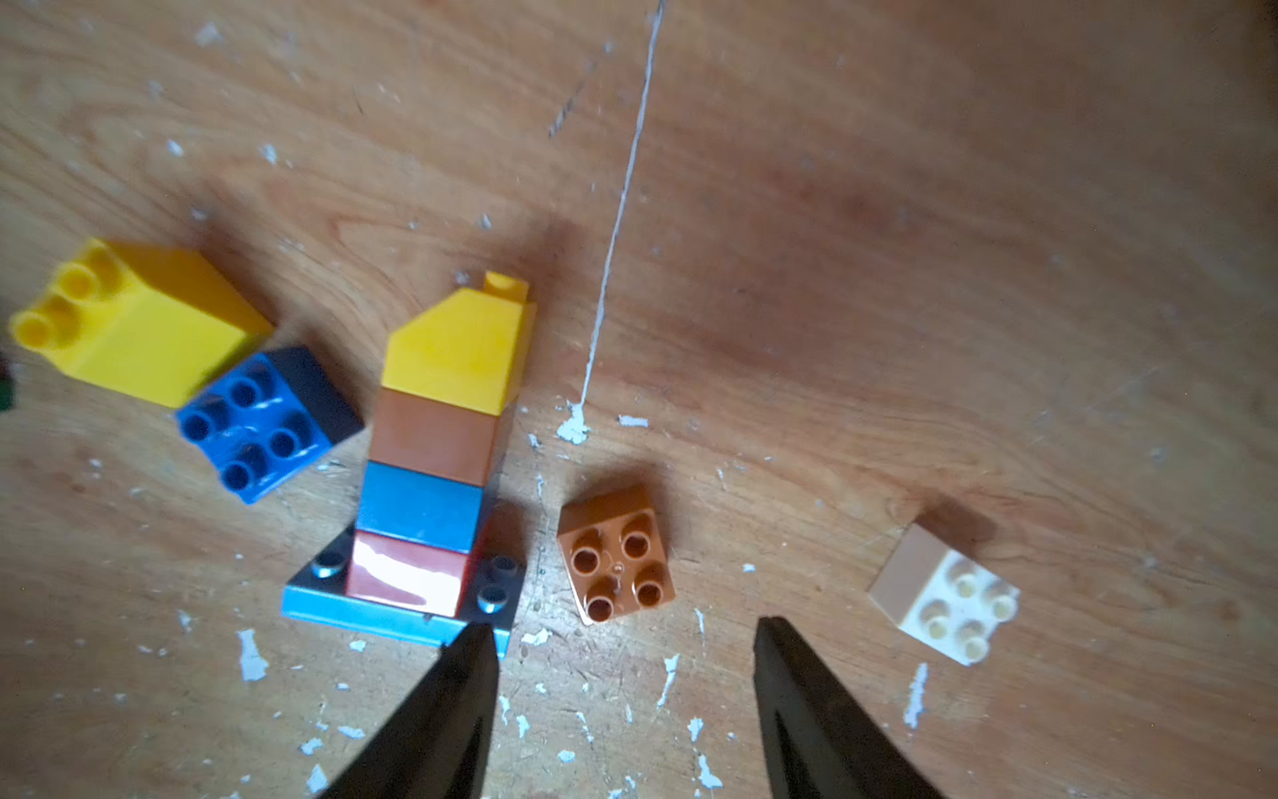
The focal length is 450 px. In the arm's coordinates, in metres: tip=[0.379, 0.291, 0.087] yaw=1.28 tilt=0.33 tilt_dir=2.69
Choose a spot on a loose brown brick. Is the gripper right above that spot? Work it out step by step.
Loose brown brick: at (616, 554)
Where the gripper would land: (619, 538)
Gap right in the picture ≈ -0.001 m
Gap up in the picture ≈ -0.006 m
Picture right, in the arm's axes = (cos(yaw), sin(yaw)) = (cos(1.28), sin(1.28)) = (0.287, 0.958)
Picture up, in the arm's axes = (-sin(yaw), cos(yaw)) = (-0.958, 0.287)
Move = gap right * picture right + gap up * picture up = -0.001 * (0.287, 0.958) + (-0.006) * (-0.958, 0.287) = (0.005, -0.003) m
New position = tip + move = (0.379, 0.291) + (0.005, -0.003) = (0.384, 0.288) m
Length of the move = sqrt(0.005^2 + (-0.003)^2) = 0.006 m
Lined up (within 0.02 m)? 0.006 < 0.02, so yes
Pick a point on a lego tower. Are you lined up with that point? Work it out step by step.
Lego tower: at (432, 455)
Where the gripper would land: (619, 538)
Gap right in the picture ≈ -0.053 m
Gap up in the picture ≈ 0.029 m
Picture right, in the arm's axes = (cos(yaw), sin(yaw)) = (cos(1.28), sin(1.28)) = (0.287, 0.958)
Picture up, in the arm's axes = (-sin(yaw), cos(yaw)) = (-0.958, 0.287)
Move = gap right * picture right + gap up * picture up = -0.053 * (0.287, 0.958) + 0.029 * (-0.958, 0.287) = (-0.043, -0.042) m
New position = tip + move = (0.379, 0.291) + (-0.043, -0.042) = (0.336, 0.249) m
Length of the move = sqrt((-0.043)^2 + (-0.042)^2) = 0.060 m
Lined up (within 0.02 m)? 0.060 >= 0.02, so no
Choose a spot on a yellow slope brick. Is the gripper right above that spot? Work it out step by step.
Yellow slope brick: at (139, 317)
Where the gripper would land: (619, 538)
Gap right in the picture ≈ -0.128 m
Gap up in the picture ≈ 0.063 m
Picture right, in the arm's axes = (cos(yaw), sin(yaw)) = (cos(1.28), sin(1.28)) = (0.287, 0.958)
Picture up, in the arm's axes = (-sin(yaw), cos(yaw)) = (-0.958, 0.287)
Move = gap right * picture right + gap up * picture up = -0.128 * (0.287, 0.958) + 0.063 * (-0.958, 0.287) = (-0.097, -0.105) m
New position = tip + move = (0.379, 0.291) + (-0.097, -0.105) = (0.282, 0.186) m
Length of the move = sqrt((-0.097)^2 + (-0.105)^2) = 0.143 m
Lined up (within 0.02 m)? 0.143 >= 0.02, so no
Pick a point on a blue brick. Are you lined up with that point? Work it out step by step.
Blue brick: at (267, 422)
Where the gripper would land: (619, 538)
Gap right in the picture ≈ -0.104 m
Gap up in the picture ≈ 0.035 m
Picture right, in the arm's axes = (cos(yaw), sin(yaw)) = (cos(1.28), sin(1.28)) = (0.287, 0.958)
Picture up, in the arm's axes = (-sin(yaw), cos(yaw)) = (-0.958, 0.287)
Move = gap right * picture right + gap up * picture up = -0.104 * (0.287, 0.958) + 0.035 * (-0.958, 0.287) = (-0.063, -0.090) m
New position = tip + move = (0.379, 0.291) + (-0.063, -0.090) = (0.316, 0.201) m
Length of the move = sqrt((-0.063)^2 + (-0.090)^2) = 0.110 m
Lined up (within 0.02 m)? 0.110 >= 0.02, so no
